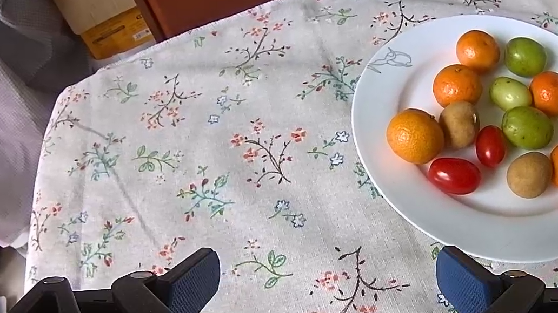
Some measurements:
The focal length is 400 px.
The orange at (413,133) — how wide is it in reality? Answer in a sentence.

Width-wise, the orange at (413,133) comes in at 3.4 cm.

Which is nearer to the camera, would you say: the orange at (413,133) or the floral cloth at (218,140)? Answer in a sentence.

Out of the orange at (413,133) and the floral cloth at (218,140), closest to the camera is the orange.

how far the orange at (413,133) from the white plate at (489,223)
Answer in a sentence.

The 3D distance between the orange at (413,133) and the white plate at (489,223) comes to 6.7 cm.

